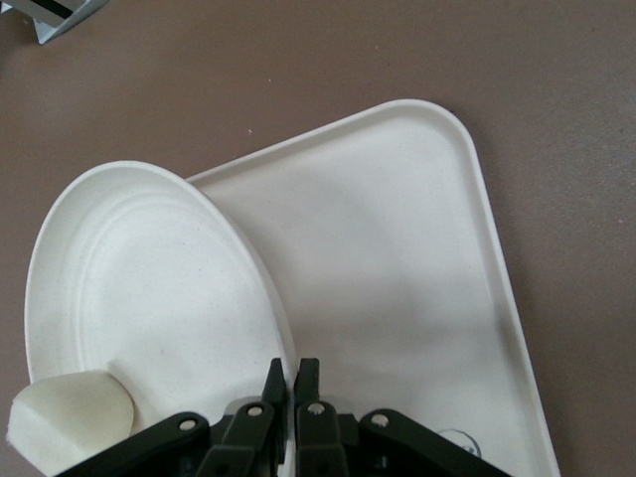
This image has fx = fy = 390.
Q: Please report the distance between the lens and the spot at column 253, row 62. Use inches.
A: 9.0 inches
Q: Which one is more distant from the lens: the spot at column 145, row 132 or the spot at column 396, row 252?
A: the spot at column 145, row 132
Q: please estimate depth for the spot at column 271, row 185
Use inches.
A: 8.6 inches
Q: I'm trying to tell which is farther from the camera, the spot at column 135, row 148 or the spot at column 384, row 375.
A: the spot at column 135, row 148
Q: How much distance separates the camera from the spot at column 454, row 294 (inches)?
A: 7.1 inches
